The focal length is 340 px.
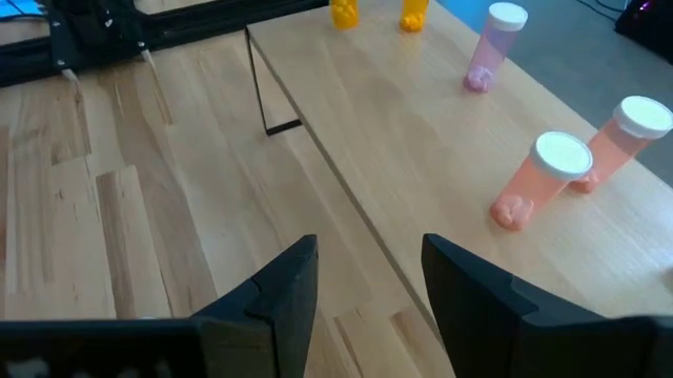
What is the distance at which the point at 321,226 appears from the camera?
373 millimetres

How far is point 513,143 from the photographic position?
0.25m

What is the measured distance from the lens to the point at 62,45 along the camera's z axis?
19.06 inches

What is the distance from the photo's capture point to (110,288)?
323mm

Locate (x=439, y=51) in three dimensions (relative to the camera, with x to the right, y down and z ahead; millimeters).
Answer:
(87, -124, 308)

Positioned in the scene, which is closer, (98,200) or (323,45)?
(323,45)

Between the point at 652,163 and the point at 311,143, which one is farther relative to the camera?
the point at 652,163

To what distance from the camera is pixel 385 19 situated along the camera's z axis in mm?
335

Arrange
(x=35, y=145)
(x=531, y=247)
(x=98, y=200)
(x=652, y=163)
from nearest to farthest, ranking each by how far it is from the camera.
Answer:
(x=531, y=247), (x=98, y=200), (x=35, y=145), (x=652, y=163)

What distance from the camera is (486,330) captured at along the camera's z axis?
0.07 m

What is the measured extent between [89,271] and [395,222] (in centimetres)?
31.3

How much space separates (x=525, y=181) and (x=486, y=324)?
130mm

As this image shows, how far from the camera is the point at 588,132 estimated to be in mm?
258

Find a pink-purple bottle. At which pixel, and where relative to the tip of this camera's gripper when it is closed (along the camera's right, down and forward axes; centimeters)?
(492, 47), offset (9.9, -12.2, 14.0)

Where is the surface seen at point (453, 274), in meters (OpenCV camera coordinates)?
(0.026, 0.021, 0.081)

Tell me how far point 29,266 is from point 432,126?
403 mm

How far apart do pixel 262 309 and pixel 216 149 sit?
0.40 meters

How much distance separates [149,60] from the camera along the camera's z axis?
51.4 centimetres
